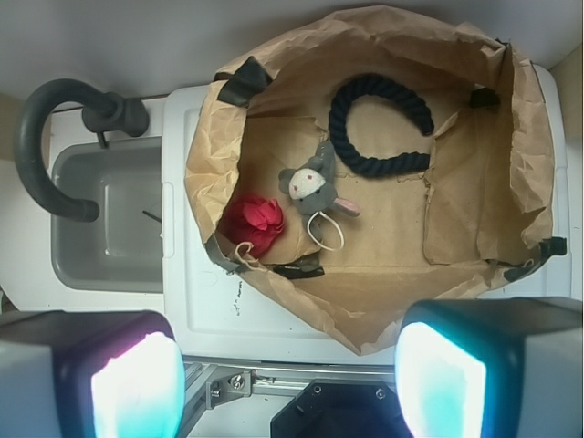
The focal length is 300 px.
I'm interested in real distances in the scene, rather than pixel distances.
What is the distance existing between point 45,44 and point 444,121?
36.9cm

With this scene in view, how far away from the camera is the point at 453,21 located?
215mm

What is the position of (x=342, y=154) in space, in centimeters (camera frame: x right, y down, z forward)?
(6.2, -6.5, 28.6)

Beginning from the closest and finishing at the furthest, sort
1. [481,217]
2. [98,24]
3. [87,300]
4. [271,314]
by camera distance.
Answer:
[98,24], [481,217], [271,314], [87,300]

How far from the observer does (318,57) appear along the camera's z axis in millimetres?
243

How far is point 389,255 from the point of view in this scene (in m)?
0.287

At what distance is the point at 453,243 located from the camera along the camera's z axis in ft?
0.901

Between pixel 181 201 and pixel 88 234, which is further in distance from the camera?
pixel 88 234

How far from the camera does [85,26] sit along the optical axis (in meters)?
0.223

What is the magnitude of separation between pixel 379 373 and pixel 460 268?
0.125 m

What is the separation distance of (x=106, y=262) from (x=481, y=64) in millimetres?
427

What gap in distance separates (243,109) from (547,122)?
0.199 meters

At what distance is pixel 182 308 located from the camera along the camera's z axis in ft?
1.044

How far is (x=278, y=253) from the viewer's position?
29.1 centimetres

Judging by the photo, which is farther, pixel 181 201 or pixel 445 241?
pixel 181 201

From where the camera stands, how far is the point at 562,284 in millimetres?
265

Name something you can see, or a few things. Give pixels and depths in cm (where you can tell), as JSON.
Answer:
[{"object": "bag", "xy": [383, 315], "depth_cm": 18.6}, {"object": "gray animal", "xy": [309, 182], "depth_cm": 25.0}, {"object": "sink", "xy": [109, 219], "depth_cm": 36.5}, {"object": "navy rope", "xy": [338, 122]}, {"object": "black faucet", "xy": [33, 139]}, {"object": "white counter", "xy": [209, 302], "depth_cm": 31.6}]

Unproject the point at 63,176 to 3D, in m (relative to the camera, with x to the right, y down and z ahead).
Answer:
(-0.269, -0.059, 0.363)
